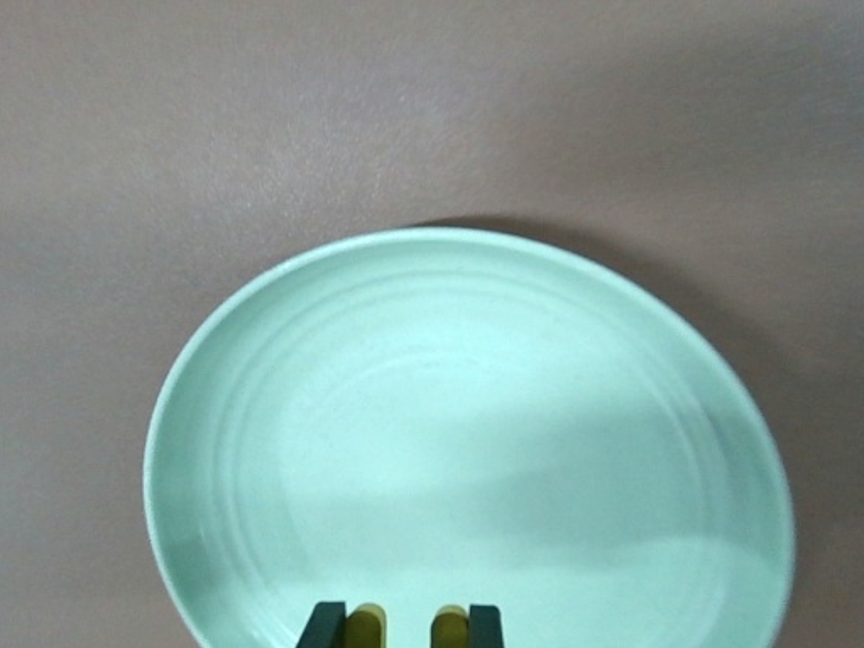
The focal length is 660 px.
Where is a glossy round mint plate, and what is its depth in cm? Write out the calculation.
Location: (420, 422)
Opposite edges: (150, 427), (788, 502)
Span in the image = √((788 - 150)² + (502 - 427)²) = 642 px
True span ≈ 18.8 cm
Distance = focal length · true span / span in the image = 660 · 18.8 / 642 = 19.3 cm
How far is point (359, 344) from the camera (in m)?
0.204
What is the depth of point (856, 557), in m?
0.208
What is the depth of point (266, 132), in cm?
19.2
